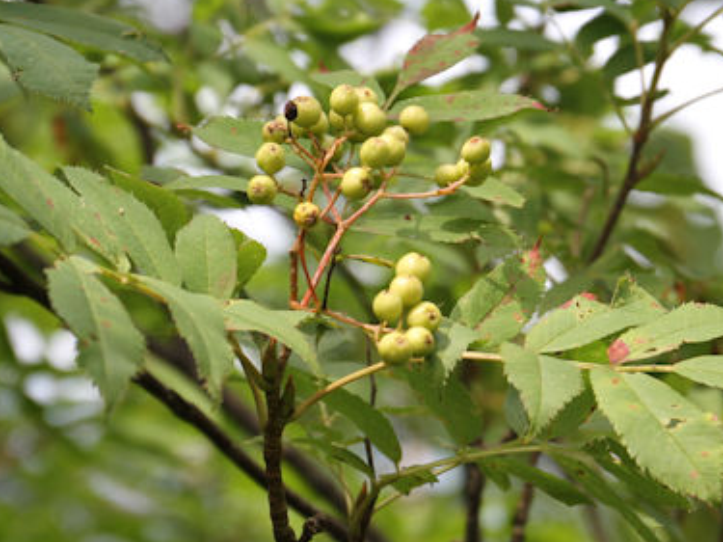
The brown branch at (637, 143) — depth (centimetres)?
Somewhere near 58.0 centimetres.
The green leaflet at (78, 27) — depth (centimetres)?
Somewhere near 50.7 centimetres.
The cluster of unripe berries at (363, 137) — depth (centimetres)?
Somewhere near 44.9 centimetres.
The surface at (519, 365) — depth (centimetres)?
Somewhere near 41.7 centimetres.
